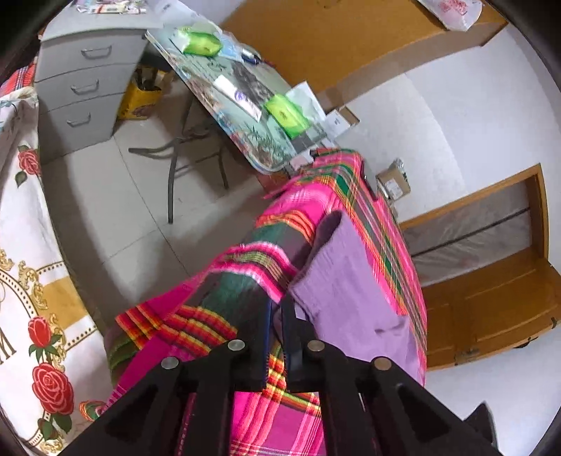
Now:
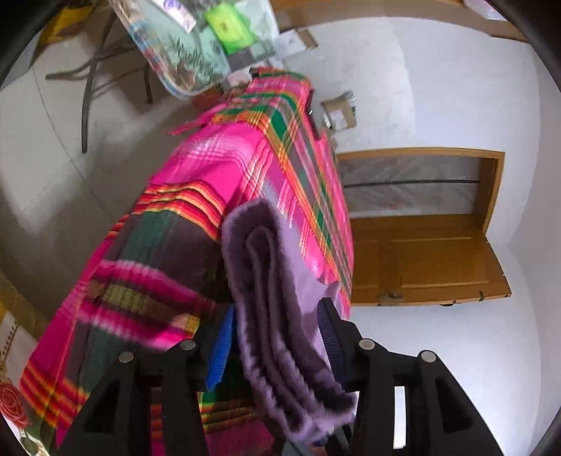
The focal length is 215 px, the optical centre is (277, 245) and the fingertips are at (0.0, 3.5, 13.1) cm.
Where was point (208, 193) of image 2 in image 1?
[304, 217]
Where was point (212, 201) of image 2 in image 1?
[307, 221]
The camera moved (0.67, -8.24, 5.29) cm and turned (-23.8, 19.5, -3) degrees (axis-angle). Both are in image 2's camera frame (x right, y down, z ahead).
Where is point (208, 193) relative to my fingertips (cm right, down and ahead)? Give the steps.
In image 1: (304, 217)
Lens distortion: small
With the camera's turn undone = (304, 217) rotated by (23.8, -19.5, 3) degrees = (232, 112)
Shift in y = 112 − 193 = -81 px
Pixels from centre = 112 − 245 = -133 px
Depth = (focal length × move down − pixels from centre × move ahead) ÷ shift = (215 × (-8.24) − (-133) × 5.29) ÷ (-81) = (-1771.6 − (-703.57)) ÷ (-81) = -1068.03 ÷ (-81) = 13.2 cm
Right of the camera ≈ -4.5 cm
Down from the camera ≈ -3.4 cm
Offset = (right, down, depth) − fingertips = (-4.5, -3.4, 13.2) − (0.0, 3.5, 13.1) = (-4.5, -6.9, 0.1) cm
Between the fingers? no
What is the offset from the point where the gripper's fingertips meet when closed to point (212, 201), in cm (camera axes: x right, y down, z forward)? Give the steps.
In image 1: (307, 221)
Lens distortion: small
With the camera's turn undone = (307, 221) rotated by (23.8, -19.5, 3) degrees = (235, 118)
Shift in y = 118 − 201 = -83 px
Pixels from centre = 118 − 245 = -127 px
Depth = (focal length × move down − pixels from centre × move ahead) ÷ shift = (215 × (-8.24) − (-127) × 5.29) ÷ (-83) = (-1771.6 − (-671.83)) ÷ (-83) = -1099.77 ÷ (-83) = 13.3 cm
Right of the camera ≈ -4.2 cm
Down from the camera ≈ -2.9 cm
Offset = (right, down, depth) − fingertips = (-4.2, -2.9, 13.3) − (0.0, 3.5, 13.1) = (-4.2, -6.4, 0.2) cm
Between the fingers? no
